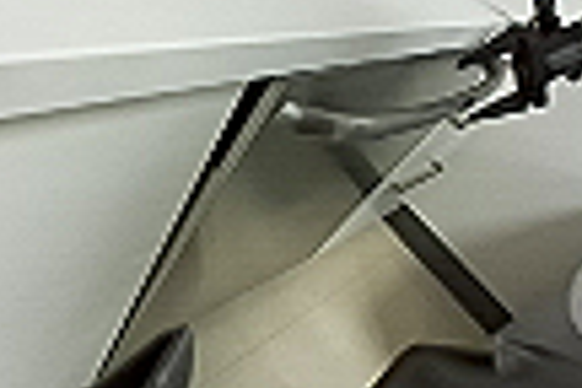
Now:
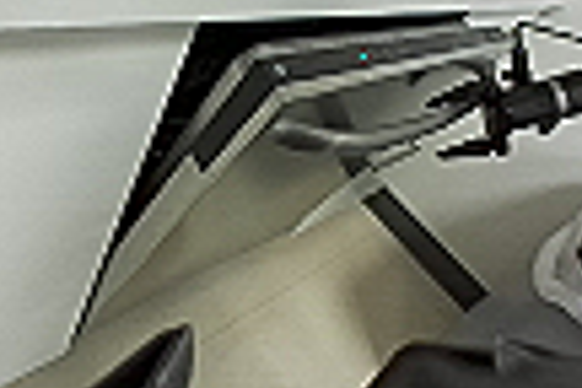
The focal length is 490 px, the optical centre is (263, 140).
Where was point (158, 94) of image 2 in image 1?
[204, 144]
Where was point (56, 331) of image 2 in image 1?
[83, 365]
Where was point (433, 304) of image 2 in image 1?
[455, 325]
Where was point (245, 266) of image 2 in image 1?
[266, 288]
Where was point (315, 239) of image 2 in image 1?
[336, 261]
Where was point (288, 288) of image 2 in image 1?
[309, 310]
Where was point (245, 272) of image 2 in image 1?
[266, 293]
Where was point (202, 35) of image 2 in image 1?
[252, 87]
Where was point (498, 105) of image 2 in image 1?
moved
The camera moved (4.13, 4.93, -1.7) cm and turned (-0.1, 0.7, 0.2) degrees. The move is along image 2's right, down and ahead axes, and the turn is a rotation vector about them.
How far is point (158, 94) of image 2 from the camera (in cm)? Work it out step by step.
Match in image 1: (204, 144)
Lens distortion: small
Corrected for the turn = (204, 144) rotated by (0.1, -0.7, -0.2) degrees = (198, 143)
Shift in y = 143 - 94 = 49 px
Pixels from centre = 143 - 140 = 3 px
Depth = (focal length * move down - pixels from centre * move ahead) / shift = (490 * 4.93 - 3 * (-1.7)) / 49 = (2415.7 - (-5.1)) / 49 = 2420.8 / 49 = 49.4 cm
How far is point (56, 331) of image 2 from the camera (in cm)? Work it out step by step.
Match in image 1: (83, 365)
Lens distortion: small
Corrected for the turn = (83, 365) rotated by (0.1, -0.7, -0.2) degrees = (77, 366)
Shift in y = 366 - 331 = 35 px
Pixels from centre = 366 - 140 = 226 px
Depth = (focal length * move down - pixels from centre * move ahead) / shift = (490 * 4.93 - 226 * (-1.7)) / 35 = (2415.7 - (-384.2)) / 35 = 2799.9 / 35 = 80.0 cm
